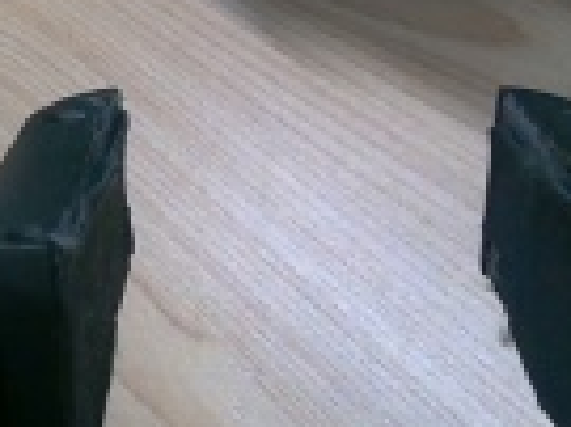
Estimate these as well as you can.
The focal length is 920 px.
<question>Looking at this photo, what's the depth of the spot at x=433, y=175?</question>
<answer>around 18.9 centimetres</answer>
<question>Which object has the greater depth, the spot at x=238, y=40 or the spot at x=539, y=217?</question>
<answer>the spot at x=238, y=40</answer>
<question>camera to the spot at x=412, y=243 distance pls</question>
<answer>around 18.3 centimetres</answer>
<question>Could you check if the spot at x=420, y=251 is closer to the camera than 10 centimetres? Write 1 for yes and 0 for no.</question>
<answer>0</answer>
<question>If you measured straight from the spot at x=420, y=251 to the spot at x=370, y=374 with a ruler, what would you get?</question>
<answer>around 2.6 centimetres</answer>
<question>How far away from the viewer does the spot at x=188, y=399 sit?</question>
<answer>around 17.7 centimetres</answer>
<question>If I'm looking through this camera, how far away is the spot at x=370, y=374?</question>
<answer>around 17.1 centimetres</answer>
